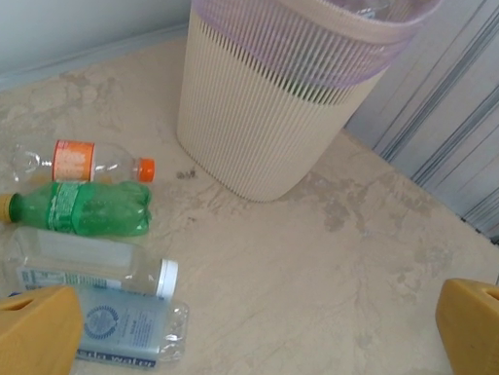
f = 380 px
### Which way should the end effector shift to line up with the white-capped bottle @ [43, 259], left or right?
left

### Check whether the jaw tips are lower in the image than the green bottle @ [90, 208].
yes

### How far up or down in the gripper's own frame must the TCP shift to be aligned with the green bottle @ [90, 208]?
down 0.149 m

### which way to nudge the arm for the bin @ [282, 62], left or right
right

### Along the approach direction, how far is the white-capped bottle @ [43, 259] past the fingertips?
approx. 0.200 m

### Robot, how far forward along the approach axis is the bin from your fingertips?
approx. 0.283 m

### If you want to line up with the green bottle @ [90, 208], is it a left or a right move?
left

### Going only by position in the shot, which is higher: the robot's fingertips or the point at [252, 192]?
the point at [252, 192]

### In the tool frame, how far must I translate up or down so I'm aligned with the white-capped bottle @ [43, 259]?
down 0.161 m

